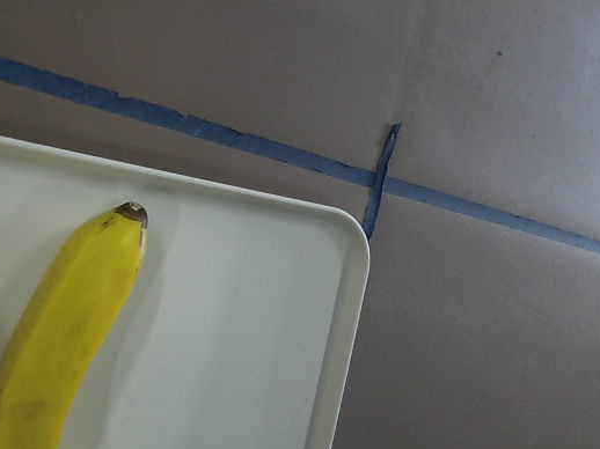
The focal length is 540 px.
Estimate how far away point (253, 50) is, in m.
0.288
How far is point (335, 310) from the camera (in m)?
0.327
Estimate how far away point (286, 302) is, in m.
0.311
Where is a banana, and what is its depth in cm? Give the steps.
Location: (72, 309)
Opposite edges: (21, 317), (97, 351)
Apparent span = sqrt((97 - 21)^2 + (351 - 317)^2) = 83 px
Physical span: about 3.5 cm
Depth = focal length * physical span / apparent span = 540 * 3.5 / 83 = 22.8 cm
